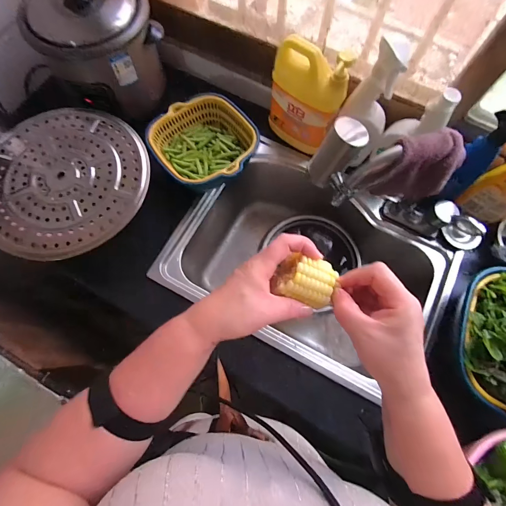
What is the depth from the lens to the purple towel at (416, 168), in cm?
44.5
